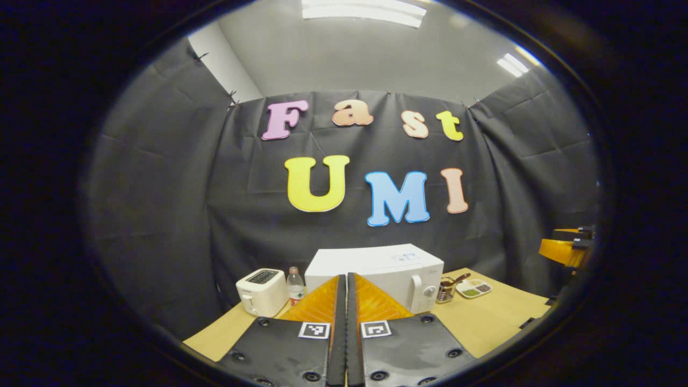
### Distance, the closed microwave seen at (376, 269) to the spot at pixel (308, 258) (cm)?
approximately 46.7 cm

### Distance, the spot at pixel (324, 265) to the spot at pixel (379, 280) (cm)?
approximately 19.1 cm

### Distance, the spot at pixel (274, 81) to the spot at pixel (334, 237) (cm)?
approximately 248.1 cm

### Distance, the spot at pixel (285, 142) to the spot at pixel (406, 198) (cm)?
approximately 79.7 cm

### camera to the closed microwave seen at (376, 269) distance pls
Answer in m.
approximately 0.485 m

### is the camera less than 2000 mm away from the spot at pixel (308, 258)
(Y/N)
Y

